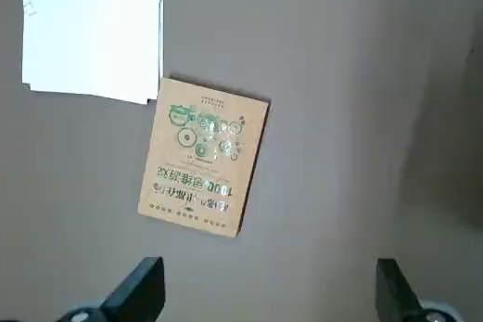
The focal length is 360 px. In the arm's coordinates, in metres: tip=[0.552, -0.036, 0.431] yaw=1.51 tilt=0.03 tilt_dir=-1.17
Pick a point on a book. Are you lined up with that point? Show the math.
Book: pixel (207, 130)
Spot straight below the gripper: (297, 141)
Gap right in the image ~ -0.142 m
Gap up in the image ~ 0.020 m
Image right, in the arm's axes = (cos(yaw), sin(yaw)) = (cos(1.51), sin(1.51)) = (0.061, 0.998)
Image up, in the arm's axes = (-sin(yaw), cos(yaw)) = (-0.998, 0.061)
Move = gap right * image right + gap up * image up = -0.142 * (0.061, 0.998) + 0.020 * (-0.998, 0.061) = (-0.029, -0.140) m
New position = tip + move = (0.552, -0.036) + (-0.029, -0.140) = (0.523, -0.176) m
Distance to move = sqrt((-0.029)**2 + (-0.140)**2) = 0.143 m
Lined up (within 0.02 m)? 0.143 >= 0.02, so no
